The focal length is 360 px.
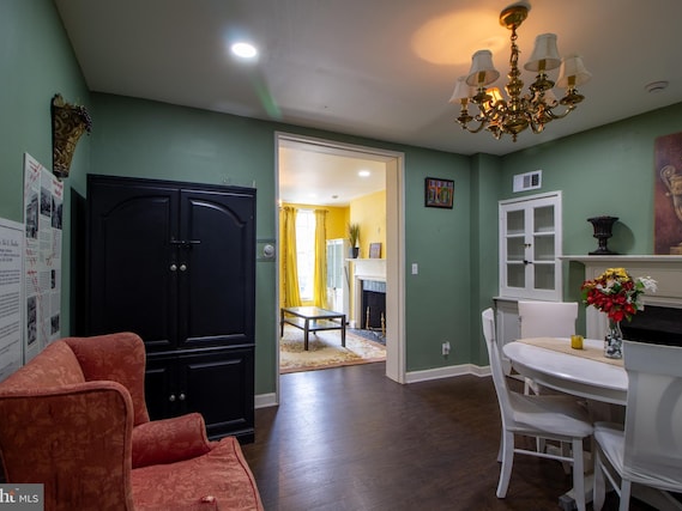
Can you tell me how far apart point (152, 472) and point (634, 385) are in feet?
6.32

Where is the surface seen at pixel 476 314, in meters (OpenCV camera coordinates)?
(1.58, 0.69, 4.17)

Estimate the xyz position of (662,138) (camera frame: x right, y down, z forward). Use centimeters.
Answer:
(258, -94, 286)

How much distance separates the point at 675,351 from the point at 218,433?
8.26 feet

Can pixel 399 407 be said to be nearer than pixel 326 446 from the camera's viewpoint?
No

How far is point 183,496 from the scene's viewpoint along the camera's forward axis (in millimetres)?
1232

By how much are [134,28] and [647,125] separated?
3796mm

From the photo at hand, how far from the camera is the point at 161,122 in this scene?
9.44 feet

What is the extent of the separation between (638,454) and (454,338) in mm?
2722

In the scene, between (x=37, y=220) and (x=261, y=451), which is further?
(x=261, y=451)

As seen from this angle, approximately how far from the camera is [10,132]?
1.28m

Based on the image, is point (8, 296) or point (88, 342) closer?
point (8, 296)

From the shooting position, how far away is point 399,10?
5.85ft

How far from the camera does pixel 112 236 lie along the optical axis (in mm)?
2247

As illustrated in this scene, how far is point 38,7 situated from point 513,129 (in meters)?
2.29

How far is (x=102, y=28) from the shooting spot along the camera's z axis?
196 cm

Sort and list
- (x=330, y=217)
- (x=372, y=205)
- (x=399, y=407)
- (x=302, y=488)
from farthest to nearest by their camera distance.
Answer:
(x=330, y=217), (x=372, y=205), (x=399, y=407), (x=302, y=488)

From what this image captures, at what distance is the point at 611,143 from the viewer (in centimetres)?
320

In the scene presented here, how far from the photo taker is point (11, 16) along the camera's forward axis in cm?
126

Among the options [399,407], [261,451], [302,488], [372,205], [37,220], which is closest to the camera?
[37,220]

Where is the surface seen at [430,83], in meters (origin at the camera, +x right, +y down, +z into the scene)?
(0.63, -1.21, 2.52)

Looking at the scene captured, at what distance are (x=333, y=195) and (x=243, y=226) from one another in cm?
479

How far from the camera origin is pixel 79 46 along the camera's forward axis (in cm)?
212
